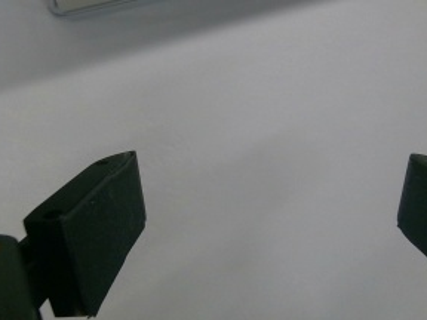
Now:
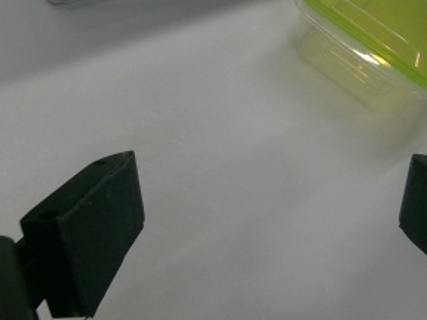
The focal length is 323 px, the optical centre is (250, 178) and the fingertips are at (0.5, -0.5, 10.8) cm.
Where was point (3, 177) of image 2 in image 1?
[3, 176]
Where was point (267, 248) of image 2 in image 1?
[261, 249]
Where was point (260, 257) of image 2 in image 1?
[254, 258]
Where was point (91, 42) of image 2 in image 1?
[92, 52]
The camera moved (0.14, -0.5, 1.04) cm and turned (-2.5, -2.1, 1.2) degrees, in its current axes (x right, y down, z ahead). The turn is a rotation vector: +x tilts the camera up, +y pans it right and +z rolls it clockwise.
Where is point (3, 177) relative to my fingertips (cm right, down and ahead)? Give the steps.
Same point in image 1: (3, 176)
Lens distortion: small
Corrected for the turn = (3, 176) rotated by (2.5, 2.1, -1.2) degrees = (21, 167)
Disparity in x = 21 − 3 = 18 px
Pixels from centre = 21 − 250 = -229 px
Depth = (focal length × move right − pixels from centre × move ahead) ÷ disparity = (323 × 0.14 − (-229) × 1.04) ÷ 18 = (45.22 − (-238.16)) ÷ 18 = 283.38 ÷ 18 = 15.7 cm
Right of the camera ≈ -12.2 cm
Down from the camera ≈ -0.1 cm
From the fingertips = (right, down, depth) − fingertips = (-12.2, -0.1, 15.7) − (0.5, -0.5, 10.8) = (-12.7, 0.4, 4.9) cm
If I closed now, would that point be between the fingertips? no
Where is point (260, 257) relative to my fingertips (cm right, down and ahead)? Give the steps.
Same point in image 1: (254, 258)
Lens distortion: small
Corrected for the turn = (254, 258) rotated by (2.5, 2.1, -1.2) degrees = (267, 243)
Disparity in y = 243 − 257 = -14 px
Pixels from centre = 243 − 178 = 65 px
Depth = (focal length × move down − pixels from centre × move ahead) ÷ disparity = (323 × (-0.5) − 65 × 1.04) ÷ (-14) = (-161.5 − 67.6) ÷ (-14) = -229.1 ÷ (-14) = 16.4 cm
Right of the camera = (x − centre x) × depth ÷ focal length = (260 − 250) × 16.4 ÷ 323 = 0.5 cm
Down from the camera = (y − centre y) × depth ÷ focal length = (257 − 178) × 16.4 ÷ 323 = 4.0 cm
From the fingertips = (right, down, depth) − fingertips = (0.5, 4.0, 16.4) − (0.5, -0.5, 10.8) = (0.0, 4.5, 5.6) cm
If I closed now, would that point be between the fingertips? no
